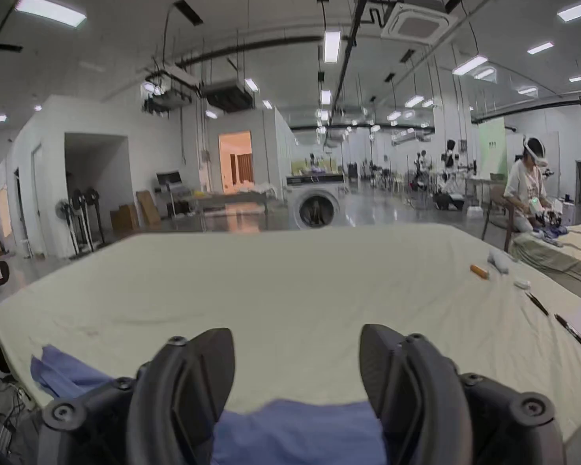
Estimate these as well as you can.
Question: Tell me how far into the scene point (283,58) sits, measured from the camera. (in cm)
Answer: About 668 centimeters

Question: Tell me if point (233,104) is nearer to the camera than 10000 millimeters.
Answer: Yes

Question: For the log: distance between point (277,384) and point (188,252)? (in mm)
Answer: About 795 millimeters

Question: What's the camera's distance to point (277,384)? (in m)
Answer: About 0.30 meters

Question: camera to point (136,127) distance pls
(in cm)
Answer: About 464 centimeters

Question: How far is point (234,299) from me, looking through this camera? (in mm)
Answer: About 550 millimeters

